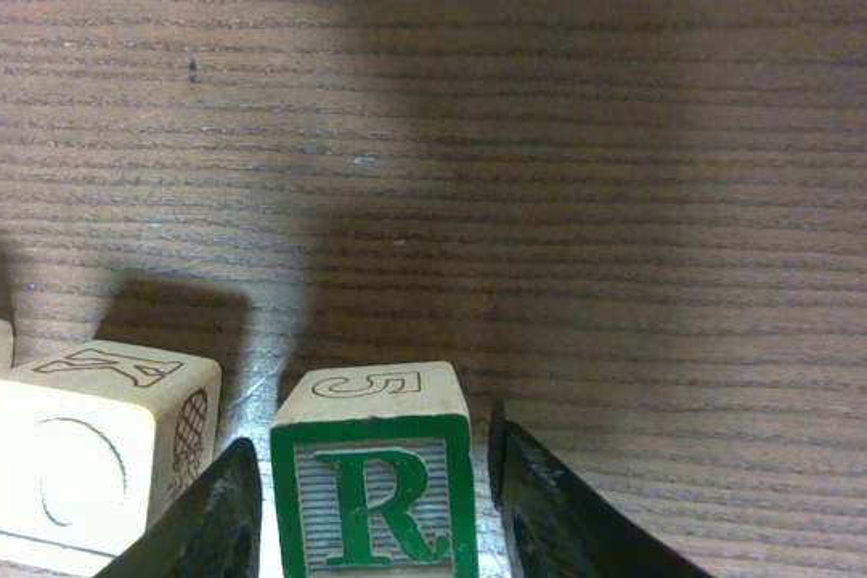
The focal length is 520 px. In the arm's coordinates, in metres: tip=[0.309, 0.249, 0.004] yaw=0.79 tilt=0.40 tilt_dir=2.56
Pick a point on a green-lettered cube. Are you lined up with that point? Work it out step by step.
Green-lettered cube: pixel (373, 424)
Where the gripper would land: (361, 477)
Error right in the picture ≈ 0.003 m
Error up in the picture ≈ 0.016 m
Picture right, in the arm's axes = (cos(yaw), sin(yaw)) = (cos(0.79), sin(0.79)) = (0.704, 0.710)
Picture up, in the arm's axes = (-sin(yaw), cos(yaw)) = (-0.710, 0.704)
Move = error right * picture right + error up * picture up = 0.003 * (0.704, 0.710) + 0.016 * (-0.710, 0.704) = (-0.009, 0.013) m
Goal = tip + move = (0.309, 0.249) + (-0.009, 0.013) = (0.300, 0.262) m
Distance to move = sqrt((-0.009)^2 + 0.013^2) = 0.016 m
Lined up (within 0.02 m)? 0.016 < 0.02, so yes
